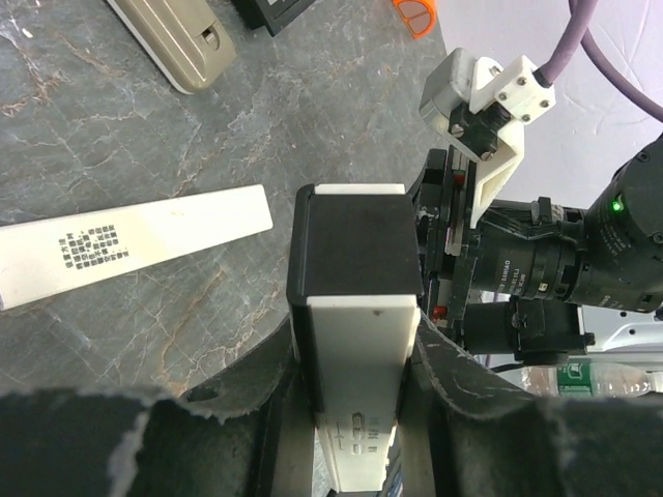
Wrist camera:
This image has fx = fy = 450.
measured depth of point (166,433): 1.5 inches
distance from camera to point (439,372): 3.3 inches
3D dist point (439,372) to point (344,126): 13.0 inches
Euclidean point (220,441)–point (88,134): 7.6 inches
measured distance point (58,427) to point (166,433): 0.3 inches
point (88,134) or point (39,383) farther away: point (88,134)
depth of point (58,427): 1.3 inches
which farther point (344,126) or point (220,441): point (344,126)
